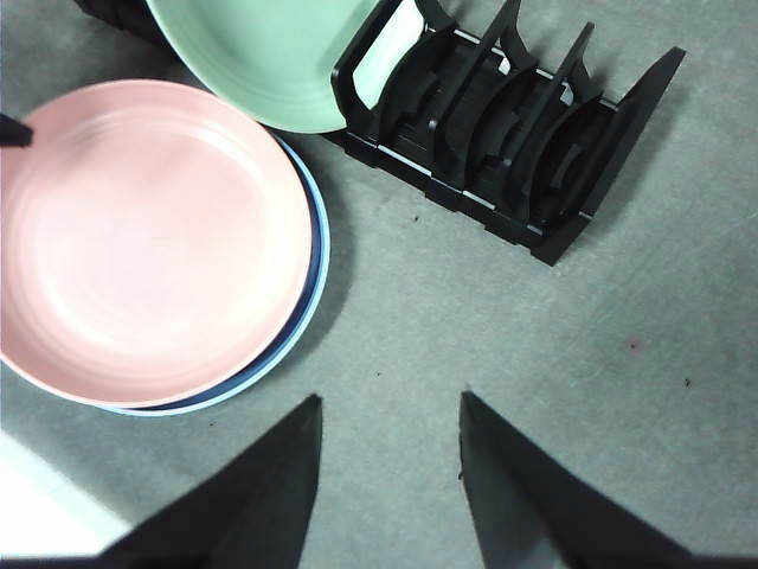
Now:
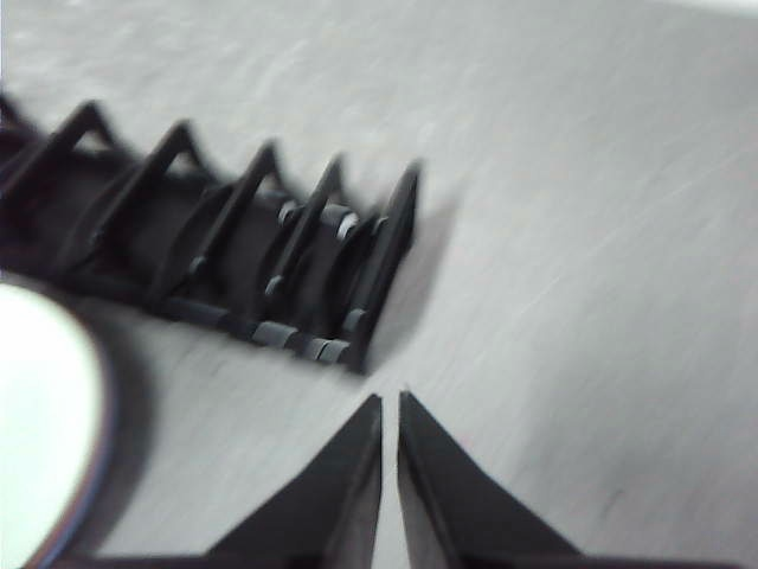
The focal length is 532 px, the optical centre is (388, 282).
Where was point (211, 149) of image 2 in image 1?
out of view
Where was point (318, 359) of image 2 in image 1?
[506, 238]
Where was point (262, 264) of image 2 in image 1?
[474, 130]
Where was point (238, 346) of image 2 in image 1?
[431, 206]
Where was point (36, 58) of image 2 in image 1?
out of view
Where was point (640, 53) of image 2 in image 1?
out of view
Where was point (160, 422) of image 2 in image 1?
[358, 261]
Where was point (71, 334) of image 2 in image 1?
[290, 164]
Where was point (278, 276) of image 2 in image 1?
[508, 160]
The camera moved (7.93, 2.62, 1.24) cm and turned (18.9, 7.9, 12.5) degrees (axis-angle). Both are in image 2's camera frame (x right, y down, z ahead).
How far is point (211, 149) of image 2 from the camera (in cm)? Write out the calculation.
Same point in image 1: out of view, so can't triangulate
Depth by eye ≈ 44.9 cm
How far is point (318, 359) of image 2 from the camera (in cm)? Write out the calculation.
Same point in image 1: (506, 238)
Lens distortion: small
Corrected for the turn = (506, 238) rotated by (-18.9, -7.9, -12.5) degrees = (439, 397)
Disparity in x = 439 - 318 = 121 px
Pixels from centre = 439 - 388 = 51 px
Depth = (focal length · move right - pixels from centre · move ahead) / disparity = (532 · 7.93 - 51 · 1.24) / 121 = (4218.76 - 63.24) / 121 = 4155.52 / 121 = 34.3 cm
